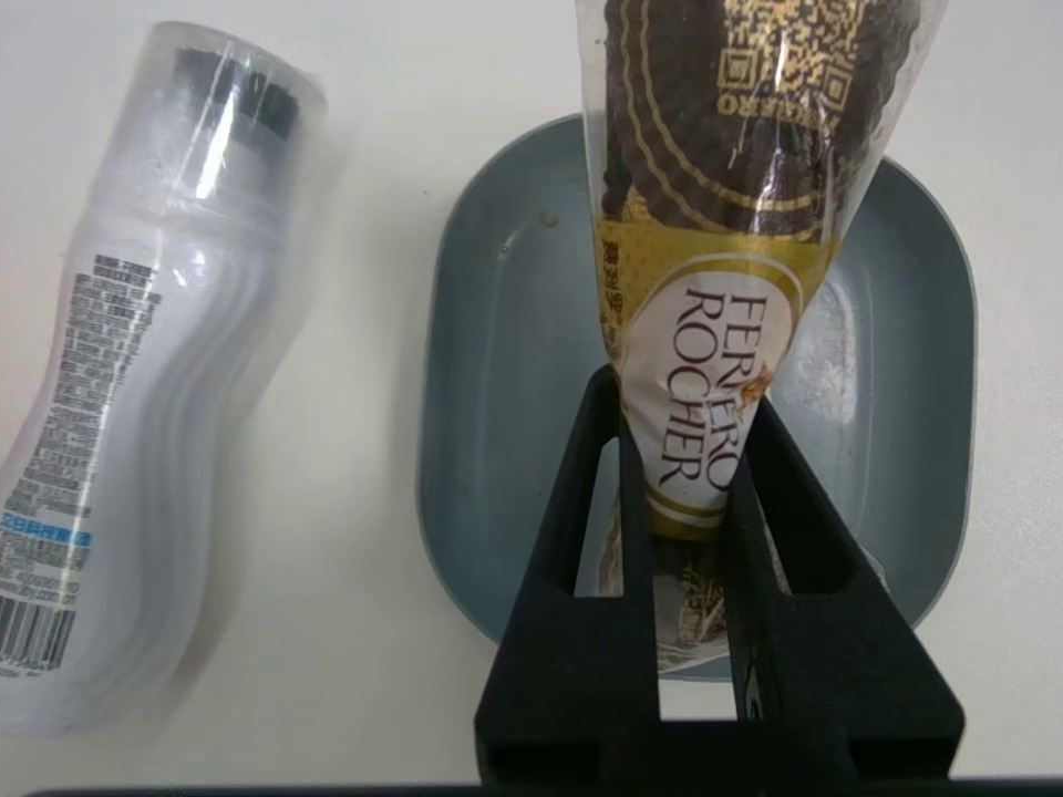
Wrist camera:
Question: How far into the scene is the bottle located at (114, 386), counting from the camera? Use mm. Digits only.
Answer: 149

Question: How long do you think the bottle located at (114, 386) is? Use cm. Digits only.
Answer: 15.5

